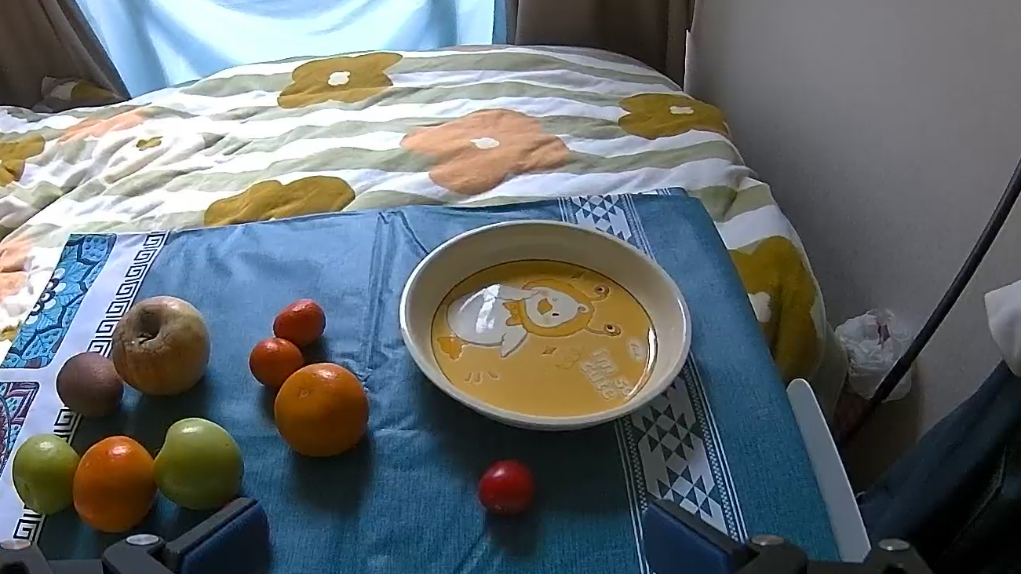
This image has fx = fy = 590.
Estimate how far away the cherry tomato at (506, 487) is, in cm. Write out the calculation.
Real size ≈ 3.2 cm
Opposite edges: (478, 487), (534, 487)
Size in the image = 534 - 478 = 56 px
Distance from the camera = focal length · real size / size in the image = 590 · 3.2 / 56 = 33.7 cm
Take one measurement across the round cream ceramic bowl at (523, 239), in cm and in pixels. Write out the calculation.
Real size ≈ 20.0 cm
Opposite edges: (400, 325), (690, 325)
Size in the image = 690 - 400 = 290 px
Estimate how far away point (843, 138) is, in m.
0.82
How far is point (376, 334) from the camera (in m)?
0.43
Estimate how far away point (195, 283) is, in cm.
48.7
